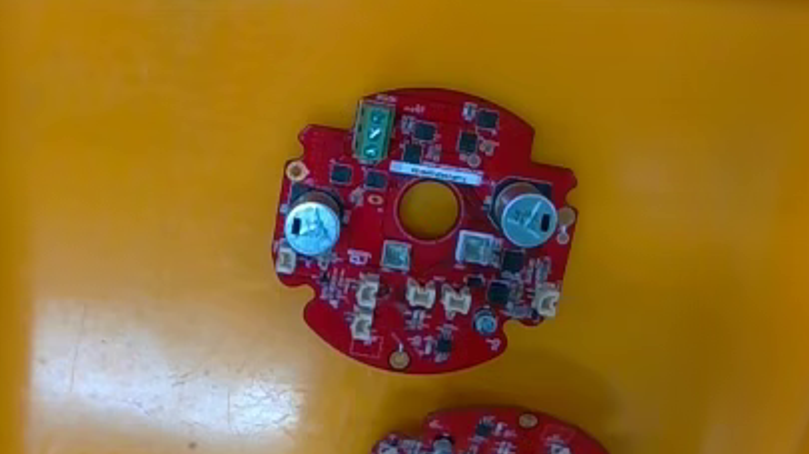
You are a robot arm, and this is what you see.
Q1. Do you know how wide the circuit board at [340, 219] is? I need it in centimeters. Tell me briefly.
A1. 9.2 cm, roughly.

Q2. Range to the circuit board at [340, 219]? I need it in centimeters. Tell me briefly.
A2. Maybe 23.7 cm.

